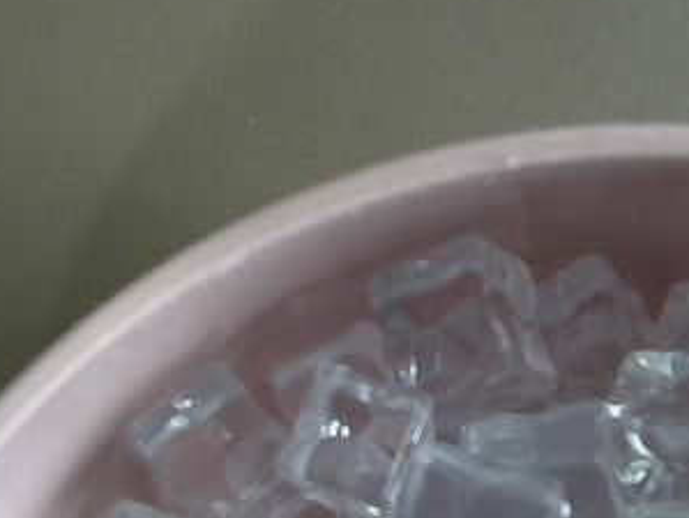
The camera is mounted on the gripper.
From where the camera sits, does pixel (x=438, y=12) lie nearer than pixel (x=655, y=415)? (Y/N) N.
Compute the depth of pixel (x=353, y=95) in camera coordinates. 8.4 inches.
From this vantage point, how far off is pixel (x=561, y=341)? 6.8 inches from the camera.
Give the depth of pixel (x=84, y=275) relative to the camera. Its depth is about 8.4 inches.
Which is nearest the camera out of pixel (x=3, y=500) and pixel (x=31, y=35)? Pixel (x=3, y=500) is nearer the lens.
Could you work out the distance between pixel (x=84, y=275) and pixel (x=561, y=341)? Around 3.8 inches, point to point.
